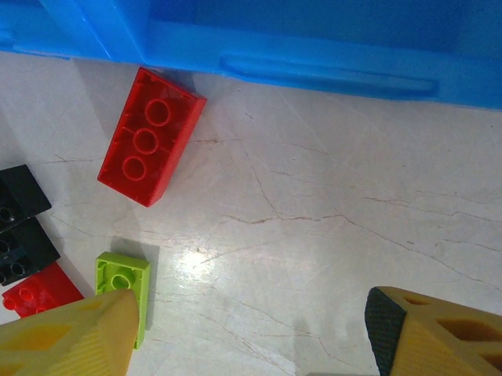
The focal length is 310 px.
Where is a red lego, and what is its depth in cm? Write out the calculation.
Position in the image: (161, 113)
Edge pixels: (122, 193), (173, 85)
Apparent size = √((173 - 122)² + (193 - 85)²) = 119 px
Physical size ≈ 6.3 cm
Depth = focal length × physical size / apparent size = 310 × 6.3 / 119 = 16.4 cm
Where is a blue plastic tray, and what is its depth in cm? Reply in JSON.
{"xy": [394, 68], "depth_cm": 10.2}
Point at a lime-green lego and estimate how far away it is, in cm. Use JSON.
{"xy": [119, 272], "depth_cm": 19.3}
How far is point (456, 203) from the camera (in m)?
0.166
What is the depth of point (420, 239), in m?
0.175
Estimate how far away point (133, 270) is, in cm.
19.4
